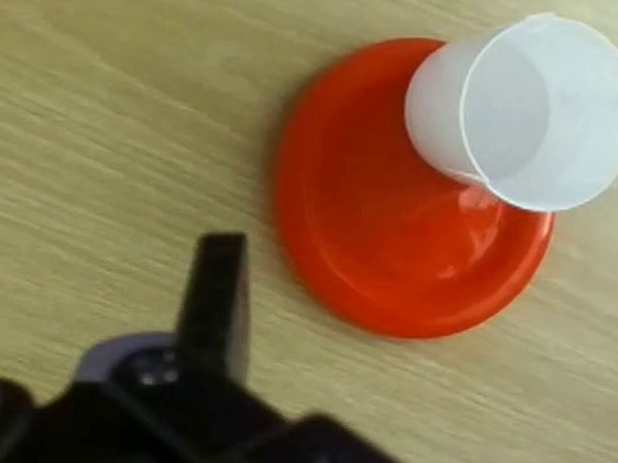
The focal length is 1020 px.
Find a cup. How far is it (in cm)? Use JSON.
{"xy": [530, 109], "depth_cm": 39.6}
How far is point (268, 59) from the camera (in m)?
0.45
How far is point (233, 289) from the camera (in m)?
0.14
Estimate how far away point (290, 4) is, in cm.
46.0
